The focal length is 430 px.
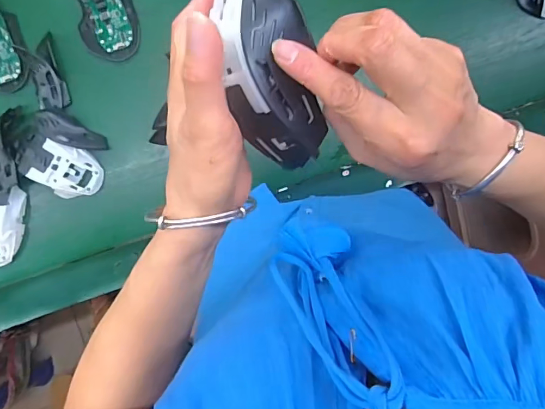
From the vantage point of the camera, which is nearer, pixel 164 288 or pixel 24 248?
pixel 164 288

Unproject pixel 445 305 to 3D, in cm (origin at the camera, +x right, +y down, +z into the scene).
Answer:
(8.6, 5.0, 22.1)

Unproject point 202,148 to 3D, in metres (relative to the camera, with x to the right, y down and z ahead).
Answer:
(-0.035, -0.029, 0.218)

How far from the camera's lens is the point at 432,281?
23.1 centimetres

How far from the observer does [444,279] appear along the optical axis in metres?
0.23

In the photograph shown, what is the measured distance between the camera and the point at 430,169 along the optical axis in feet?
0.76

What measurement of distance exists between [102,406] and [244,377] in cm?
14.0

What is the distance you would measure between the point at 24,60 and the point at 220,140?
1.472ft

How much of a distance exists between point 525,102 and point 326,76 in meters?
0.54

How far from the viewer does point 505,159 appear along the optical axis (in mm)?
264

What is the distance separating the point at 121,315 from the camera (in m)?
0.29

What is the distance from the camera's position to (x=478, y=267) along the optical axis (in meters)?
0.24

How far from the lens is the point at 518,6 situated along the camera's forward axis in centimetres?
60.2

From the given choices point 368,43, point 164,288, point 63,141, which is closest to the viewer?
point 368,43

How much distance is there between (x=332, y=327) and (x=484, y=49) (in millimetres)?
534

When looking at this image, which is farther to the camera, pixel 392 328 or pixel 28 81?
pixel 28 81

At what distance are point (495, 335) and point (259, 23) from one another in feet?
0.62

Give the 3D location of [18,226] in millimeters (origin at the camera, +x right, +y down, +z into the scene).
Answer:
(-321, 27, 544)

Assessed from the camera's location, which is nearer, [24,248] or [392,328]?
[392,328]

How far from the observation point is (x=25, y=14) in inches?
20.99

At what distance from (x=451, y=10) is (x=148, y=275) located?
1.859 ft

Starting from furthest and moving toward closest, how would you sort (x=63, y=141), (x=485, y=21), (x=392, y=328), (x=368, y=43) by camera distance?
(x=485, y=21)
(x=63, y=141)
(x=392, y=328)
(x=368, y=43)

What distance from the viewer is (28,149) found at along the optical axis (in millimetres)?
528
